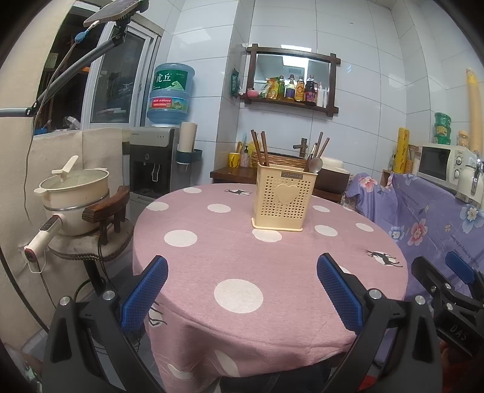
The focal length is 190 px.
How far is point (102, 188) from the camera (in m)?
0.481
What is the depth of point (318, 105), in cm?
116.2
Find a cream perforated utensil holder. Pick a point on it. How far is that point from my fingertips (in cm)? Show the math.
Where the fingertips would meet: pixel (242, 251), depth: about 13.1 cm
Cream perforated utensil holder: pixel (284, 189), depth: about 42.3 cm
Forward = object depth - fingertip depth = 42.3 - 13.1 = 29.2 cm
Right of the fingertips: about 9.9 cm
Down from the fingertips: about -6.6 cm
Straight-line distance = sqrt(forward^2 + right^2 + down^2) = sqrt(29.2^2 + 9.9^2 + (-6.6)^2) = 31.5 cm
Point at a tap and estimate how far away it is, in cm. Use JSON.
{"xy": [303, 146], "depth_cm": 127.2}
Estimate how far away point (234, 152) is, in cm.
147.9
